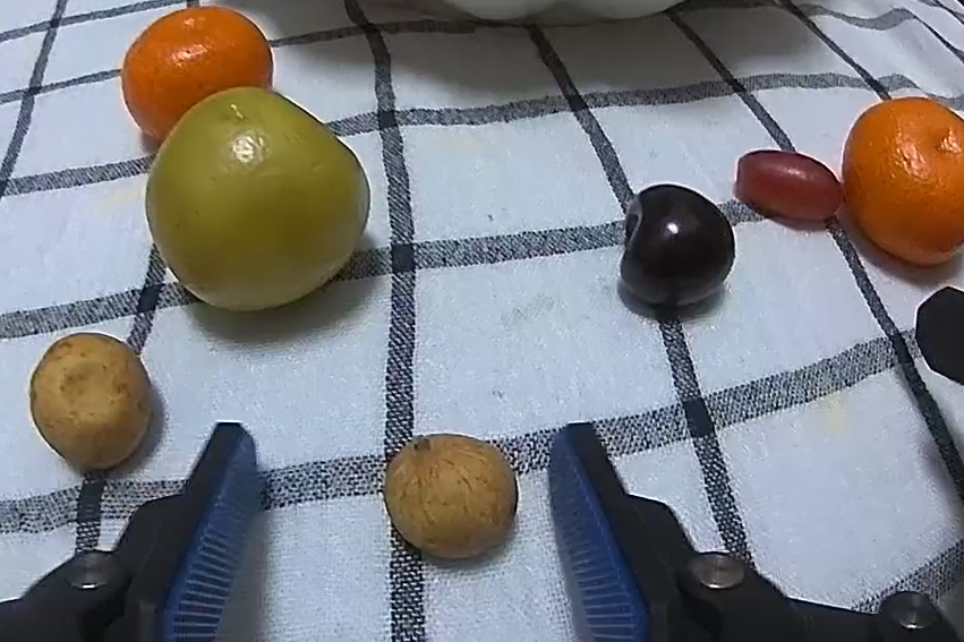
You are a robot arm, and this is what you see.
The yellow-green fruit near (255, 198) sits toward which compass direction, west or east, if this photo was taken with the camera level and looking north?
Options: east | west
west
If you tore the picture into two strips with a vertical tear separating the dark round plum near (677, 239) from the yellow-green fruit near (255, 198), which strip would the yellow-green fruit near (255, 198) be on, the right or left strip?
Options: right | left
left
If the robot turned its wrist camera as little as possible so that the dark round plum near (677, 239) just slipped out of view, would it turn left or right?
Options: left | right
left
